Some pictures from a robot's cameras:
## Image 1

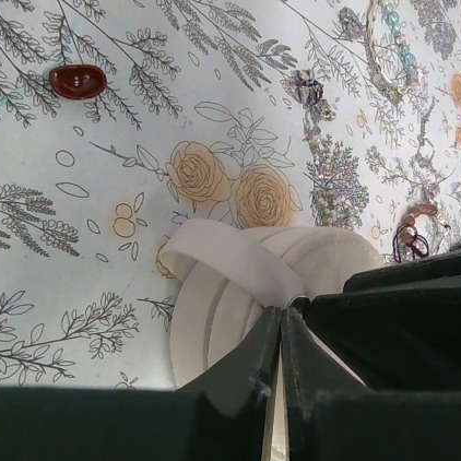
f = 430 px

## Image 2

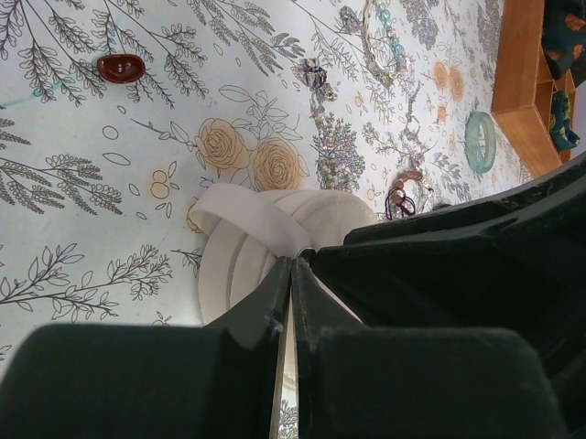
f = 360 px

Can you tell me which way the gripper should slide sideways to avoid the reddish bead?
right
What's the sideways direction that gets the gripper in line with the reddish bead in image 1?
left
